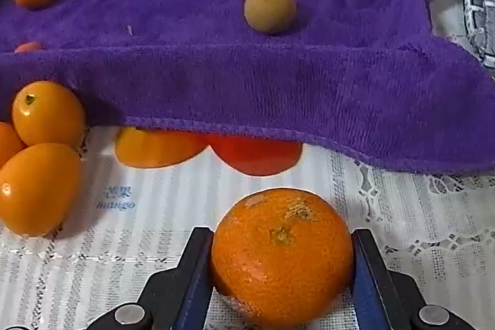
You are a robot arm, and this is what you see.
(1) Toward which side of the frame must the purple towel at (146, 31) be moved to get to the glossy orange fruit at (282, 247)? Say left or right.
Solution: right
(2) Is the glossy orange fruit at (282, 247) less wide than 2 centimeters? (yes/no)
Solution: no
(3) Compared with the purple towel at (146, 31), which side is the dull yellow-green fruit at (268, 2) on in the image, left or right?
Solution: right
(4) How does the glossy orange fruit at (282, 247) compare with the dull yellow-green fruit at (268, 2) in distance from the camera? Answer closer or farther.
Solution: closer
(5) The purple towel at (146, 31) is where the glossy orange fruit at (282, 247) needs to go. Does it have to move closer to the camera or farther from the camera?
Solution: farther
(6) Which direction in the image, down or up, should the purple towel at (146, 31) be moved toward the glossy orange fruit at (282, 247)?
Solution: down
